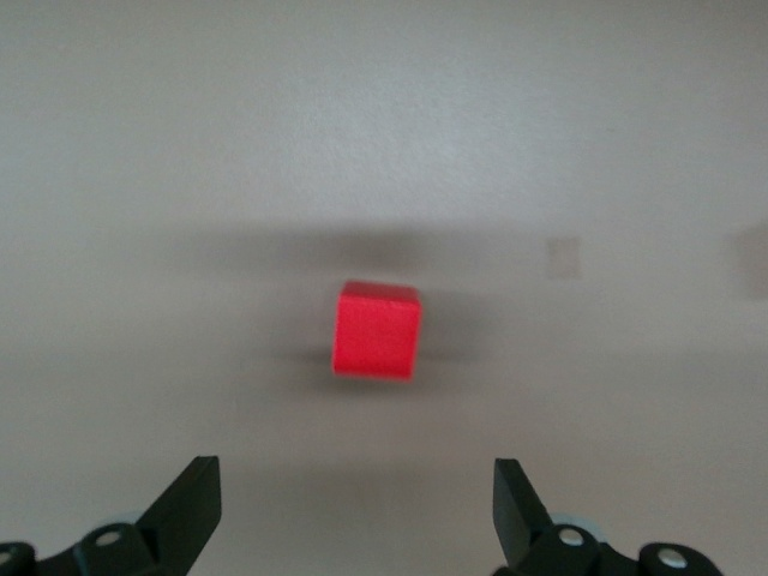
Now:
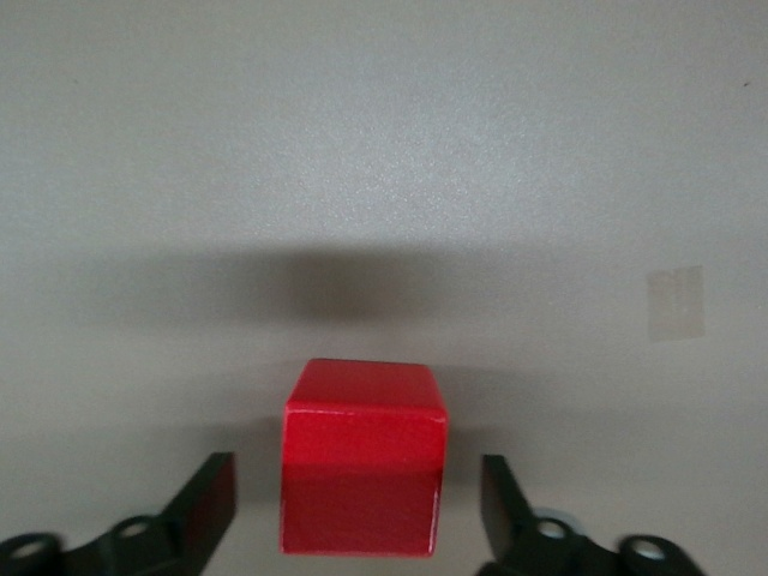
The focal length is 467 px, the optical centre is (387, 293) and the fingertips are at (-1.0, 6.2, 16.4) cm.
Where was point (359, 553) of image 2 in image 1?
[372, 375]
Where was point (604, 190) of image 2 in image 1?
[523, 189]
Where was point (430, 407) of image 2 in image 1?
[412, 302]
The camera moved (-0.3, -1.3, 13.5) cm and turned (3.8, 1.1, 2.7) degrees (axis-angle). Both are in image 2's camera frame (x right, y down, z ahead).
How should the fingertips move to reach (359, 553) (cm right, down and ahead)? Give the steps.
Same point in image 1: (372, 375)
Lens distortion: small
With the camera's turn undone = (372, 375) rotated by (-3.8, -1.1, -2.7) degrees = (367, 408)
Parallax in y = 408 - 553 = -145 px
Pixels from centre = 408 - 293 = 115 px
Depth = (focal length * move down - pixels from centre * move ahead) / parallax = (467 * (-1.3) - 115 * 13.5) / (-145) = (-607.1 - 1552.5) / (-145) = -2159.6 / (-145) = 14.9 cm
Right of the camera = (x - centre x) * depth / focal length = (359 - 387) * 14.9 / 467 = -0.9 cm
Down from the camera = (y - centre y) * depth / focal length = (553 - 293) * 14.9 / 467 = 8.3 cm
Offset = (right, down, depth) - fingertips = (-0.9, 8.3, 14.9) - (-1.0, 6.2, 16.4) = (0.1, 2.1, -1.5) cm
Between the fingers? no
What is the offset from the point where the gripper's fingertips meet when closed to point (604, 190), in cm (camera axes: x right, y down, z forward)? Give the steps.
Same point in image 1: (523, 189)
Lens distortion: small
With the camera's turn undone = (523, 189) rotated by (-3.8, -1.1, -2.7) degrees = (507, 216)
Parallax in x = 507 - 604 = -97 px
Pixels from centre = 507 - 387 = 120 px
Depth = (focal length * move right - pixels from centre * move ahead) / parallax = (467 * (-0.3) - 120 * 13.5) / (-97) = (-140.1 - 1620) / (-97) = -1760.1 / (-97) = 18.1 cm
Right of the camera = (x - centre x) * depth / focal length = (604 - 387) * 18.1 / 467 = 8.4 cm
Down from the camera = (y - centre y) * depth / focal length = (190 - 293) * 18.1 / 467 = -4.0 cm
Offset = (right, down, depth) - fingertips = (8.4, -4.0, 18.1) - (-1.0, 6.2, 16.4) = (9.4, -10.2, 1.7) cm
Between the fingers? no
